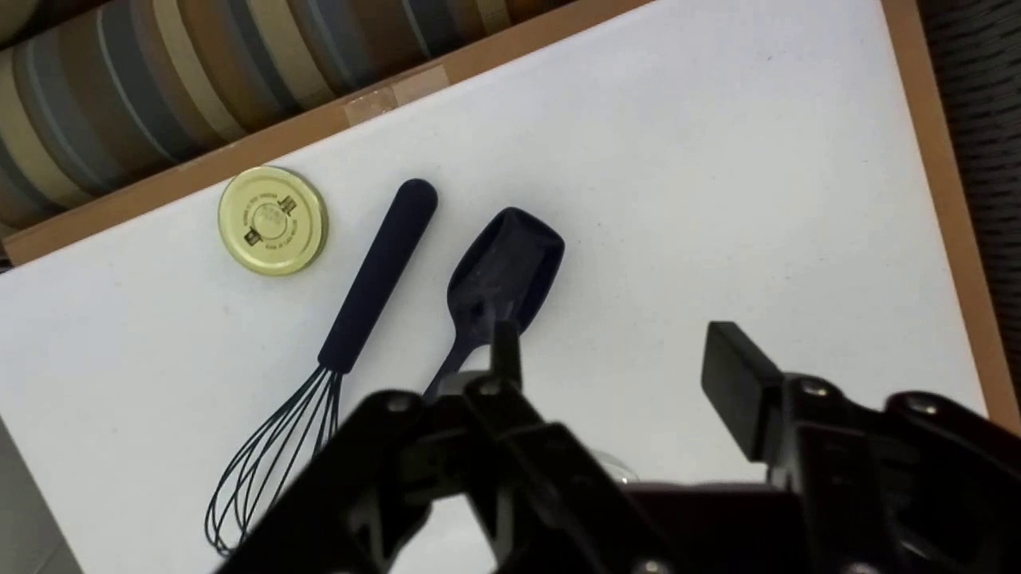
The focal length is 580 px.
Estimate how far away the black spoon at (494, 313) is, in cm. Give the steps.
True size: about 5.3 cm
Endpoints: (448, 286), (524, 331)
Size in the image = sqrt((524 - 448)^2 + (331 - 286)^2) = 88 px
Depth = focal length * true size / size in the image = 580 * 5.3 / 88 = 34.9 cm
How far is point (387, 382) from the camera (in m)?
0.378
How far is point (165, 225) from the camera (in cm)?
37.3
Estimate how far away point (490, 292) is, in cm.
33.7
